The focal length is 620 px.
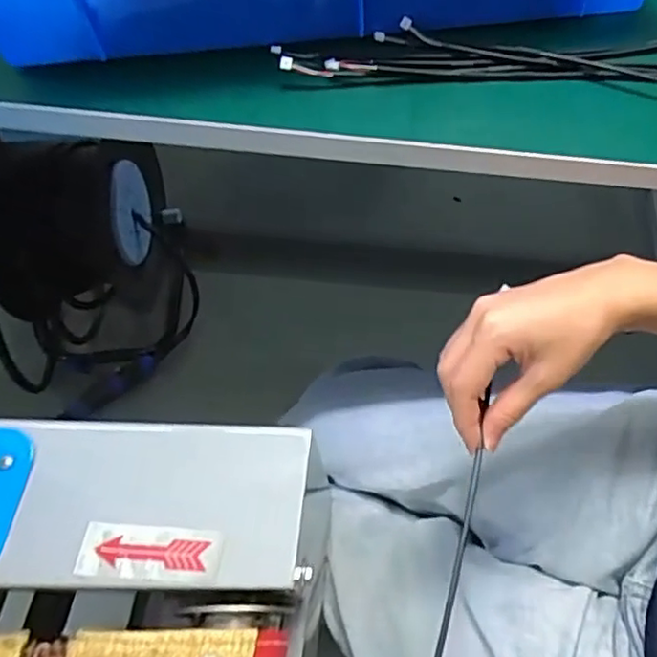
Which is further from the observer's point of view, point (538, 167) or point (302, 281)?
point (302, 281)

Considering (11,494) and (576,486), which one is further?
(576,486)

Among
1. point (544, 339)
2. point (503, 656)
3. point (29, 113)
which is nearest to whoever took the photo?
point (544, 339)

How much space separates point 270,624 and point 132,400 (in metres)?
0.752

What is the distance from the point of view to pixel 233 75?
14.35 inches

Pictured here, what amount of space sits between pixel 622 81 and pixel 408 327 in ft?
2.745

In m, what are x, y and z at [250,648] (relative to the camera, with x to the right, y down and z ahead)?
(-0.035, 0.162, 0.365)

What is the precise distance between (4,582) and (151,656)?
85 millimetres

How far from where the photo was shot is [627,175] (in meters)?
0.326

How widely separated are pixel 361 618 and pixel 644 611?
0.694 feet

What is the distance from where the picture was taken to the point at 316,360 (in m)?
1.215

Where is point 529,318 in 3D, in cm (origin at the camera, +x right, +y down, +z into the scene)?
(10.7, -0.5, 31.9)

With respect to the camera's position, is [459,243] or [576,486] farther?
[459,243]

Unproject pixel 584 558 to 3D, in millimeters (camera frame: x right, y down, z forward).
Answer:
(184, 161, 444)

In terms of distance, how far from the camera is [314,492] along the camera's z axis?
0.575 meters

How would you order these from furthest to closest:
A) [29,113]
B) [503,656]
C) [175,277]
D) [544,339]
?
[175,277]
[503,656]
[29,113]
[544,339]

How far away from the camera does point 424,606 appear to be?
480 millimetres

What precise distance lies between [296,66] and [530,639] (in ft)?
1.295

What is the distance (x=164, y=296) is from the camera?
3.615ft

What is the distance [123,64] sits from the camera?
0.365 metres

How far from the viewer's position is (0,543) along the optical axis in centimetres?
38.7

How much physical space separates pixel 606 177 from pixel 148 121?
26.1 cm

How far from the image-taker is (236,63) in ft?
1.210
